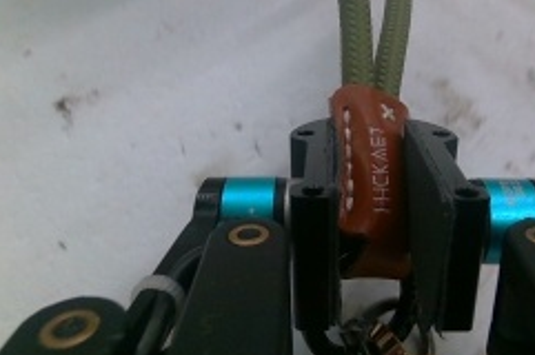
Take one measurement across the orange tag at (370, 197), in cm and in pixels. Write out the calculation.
Real size: about 4.3 cm
Edges: (369, 87), (372, 275)
Size in the image = sqrt((372 - 369)^2 + (275 - 87)^2) = 188 px
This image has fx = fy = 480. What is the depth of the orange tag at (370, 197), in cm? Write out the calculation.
Distance from the camera = focal length * real size / size in the image = 480 * 4.3 / 188 = 11.0 cm
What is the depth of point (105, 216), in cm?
12.5
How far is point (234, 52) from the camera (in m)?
0.155
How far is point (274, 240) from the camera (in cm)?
7.3
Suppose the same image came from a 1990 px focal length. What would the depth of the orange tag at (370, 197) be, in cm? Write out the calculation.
Distance from the camera = focal length * real size / size in the image = 1990 * 4.3 / 188 = 45.5 cm
